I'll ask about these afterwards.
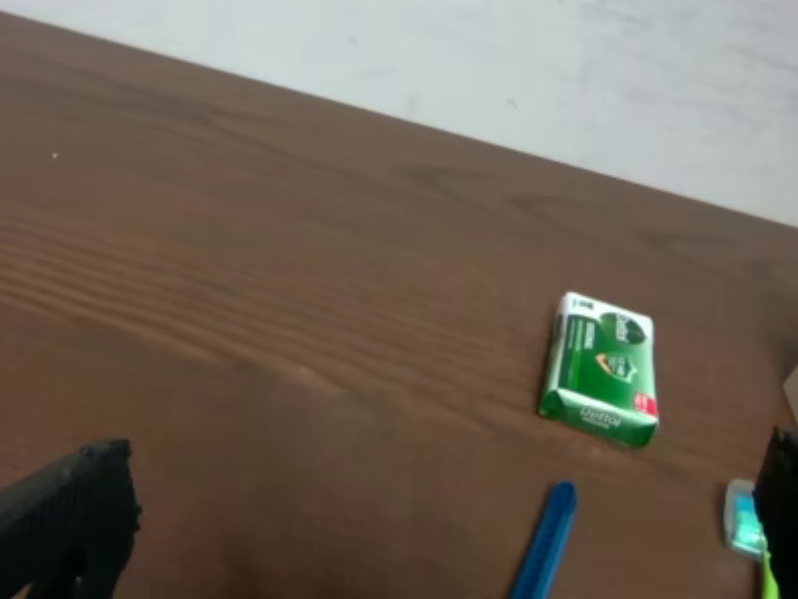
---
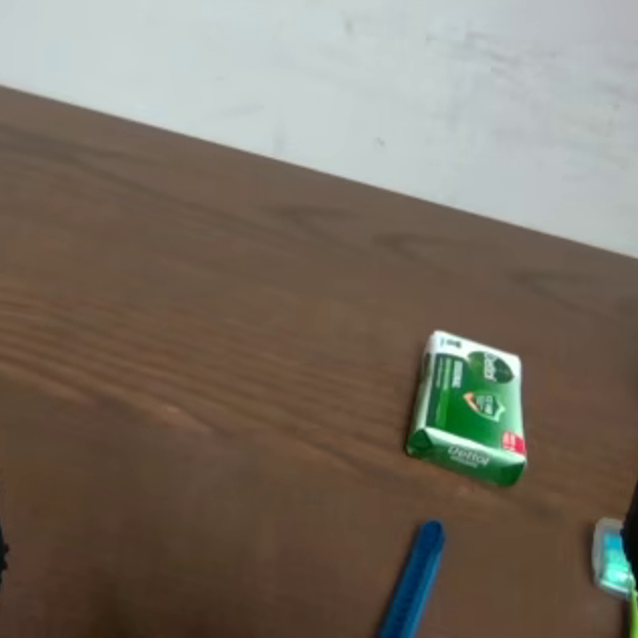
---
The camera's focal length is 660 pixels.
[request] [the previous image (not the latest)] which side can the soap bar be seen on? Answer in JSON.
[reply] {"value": "right"}
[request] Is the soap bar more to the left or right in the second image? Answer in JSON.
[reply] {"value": "right"}
